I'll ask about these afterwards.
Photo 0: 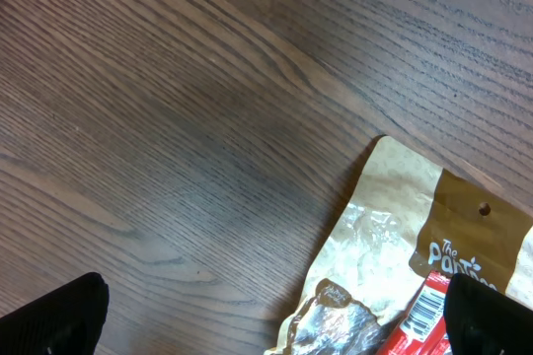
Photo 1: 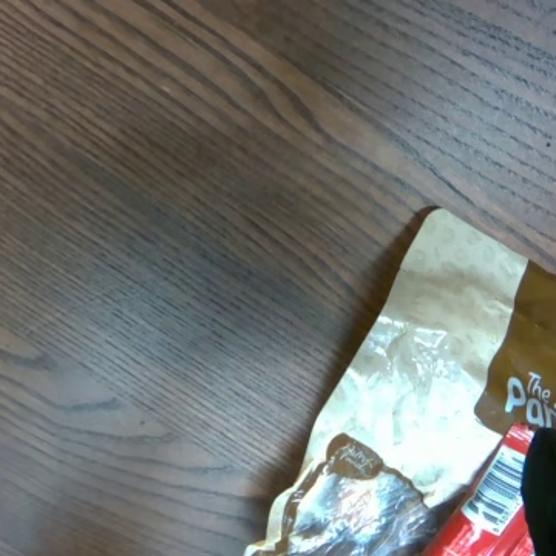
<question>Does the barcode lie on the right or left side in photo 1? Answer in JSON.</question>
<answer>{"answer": "right"}</answer>
